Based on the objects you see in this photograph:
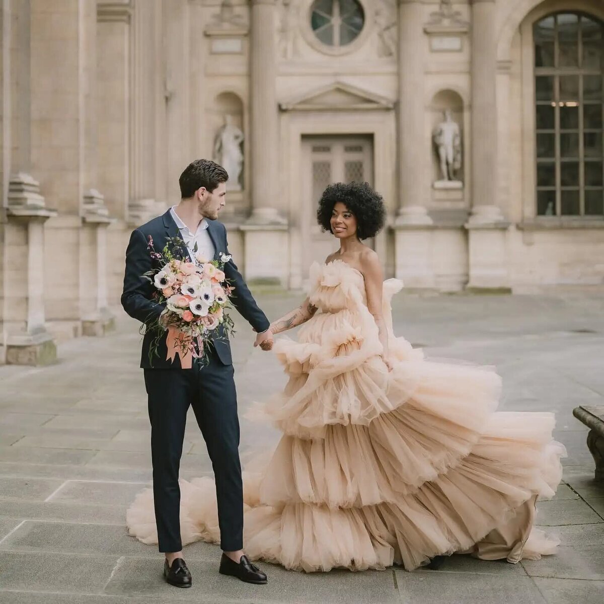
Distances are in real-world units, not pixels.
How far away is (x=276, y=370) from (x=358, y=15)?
48.5 feet

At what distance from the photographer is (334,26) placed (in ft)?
72.2

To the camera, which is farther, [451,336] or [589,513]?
[451,336]

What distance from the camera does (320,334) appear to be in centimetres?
396

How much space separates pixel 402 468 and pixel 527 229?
19131 millimetres

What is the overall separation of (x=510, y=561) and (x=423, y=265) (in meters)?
17.4

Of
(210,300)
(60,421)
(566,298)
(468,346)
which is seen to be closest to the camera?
(210,300)

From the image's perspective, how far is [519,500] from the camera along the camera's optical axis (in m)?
3.77

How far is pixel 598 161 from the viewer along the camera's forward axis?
74.1 ft

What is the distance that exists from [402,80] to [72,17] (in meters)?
11.0

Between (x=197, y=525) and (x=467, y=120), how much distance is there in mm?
18841

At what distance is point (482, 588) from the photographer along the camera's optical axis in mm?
3611

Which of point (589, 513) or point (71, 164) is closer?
point (589, 513)

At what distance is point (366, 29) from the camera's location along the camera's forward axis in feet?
71.7

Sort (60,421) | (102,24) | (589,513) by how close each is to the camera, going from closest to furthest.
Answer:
(589,513) → (60,421) → (102,24)

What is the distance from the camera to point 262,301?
19.0 m

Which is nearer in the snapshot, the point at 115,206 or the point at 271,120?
the point at 115,206

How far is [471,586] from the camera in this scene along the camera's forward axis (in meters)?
3.64

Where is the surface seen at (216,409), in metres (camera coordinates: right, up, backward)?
(-0.35, -0.45, -3.63)

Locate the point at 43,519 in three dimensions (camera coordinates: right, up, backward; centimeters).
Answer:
(-132, -111, -448)

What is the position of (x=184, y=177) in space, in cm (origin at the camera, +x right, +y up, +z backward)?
(-49, 53, -370)

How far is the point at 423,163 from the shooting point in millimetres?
21531

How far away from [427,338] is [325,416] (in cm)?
864
